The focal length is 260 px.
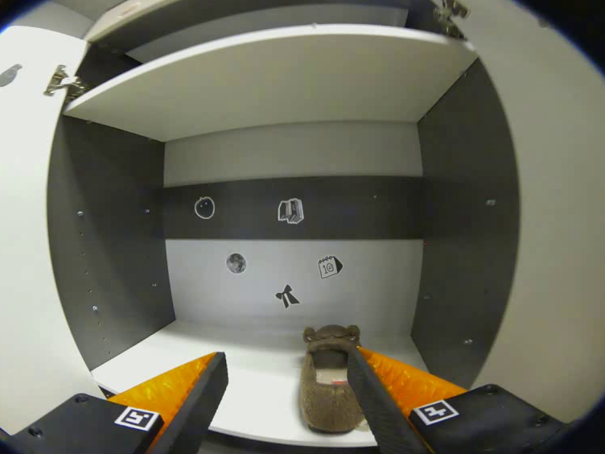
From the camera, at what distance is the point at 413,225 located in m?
0.41

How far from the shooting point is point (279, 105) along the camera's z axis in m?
0.36

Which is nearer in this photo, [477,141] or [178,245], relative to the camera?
[477,141]

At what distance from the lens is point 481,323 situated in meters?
0.20

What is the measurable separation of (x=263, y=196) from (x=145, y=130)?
0.875 ft

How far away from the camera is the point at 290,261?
43.7cm

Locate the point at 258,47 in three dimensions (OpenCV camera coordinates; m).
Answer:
(-0.039, -0.213, 0.202)

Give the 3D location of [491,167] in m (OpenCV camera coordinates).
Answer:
(0.186, -0.069, 0.196)

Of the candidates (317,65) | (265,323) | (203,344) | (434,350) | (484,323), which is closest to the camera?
(484,323)

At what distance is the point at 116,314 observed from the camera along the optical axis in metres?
0.31

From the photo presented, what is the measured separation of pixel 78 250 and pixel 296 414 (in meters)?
0.38

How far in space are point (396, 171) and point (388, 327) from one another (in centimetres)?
31.2

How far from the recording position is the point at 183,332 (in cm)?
42.6

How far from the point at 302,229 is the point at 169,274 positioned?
0.29 m

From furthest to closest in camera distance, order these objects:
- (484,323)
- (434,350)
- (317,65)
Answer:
(434,350) > (317,65) > (484,323)

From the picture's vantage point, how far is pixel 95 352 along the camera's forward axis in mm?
245

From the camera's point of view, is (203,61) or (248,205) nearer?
(203,61)

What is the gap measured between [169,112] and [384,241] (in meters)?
0.43

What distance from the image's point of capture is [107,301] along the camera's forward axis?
0.30 meters

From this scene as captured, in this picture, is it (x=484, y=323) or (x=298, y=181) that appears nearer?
(x=484, y=323)

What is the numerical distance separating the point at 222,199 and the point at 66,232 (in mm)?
278

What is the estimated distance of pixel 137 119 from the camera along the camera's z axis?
324 millimetres

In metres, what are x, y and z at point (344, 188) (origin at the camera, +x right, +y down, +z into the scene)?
(0.071, -0.073, 0.424)
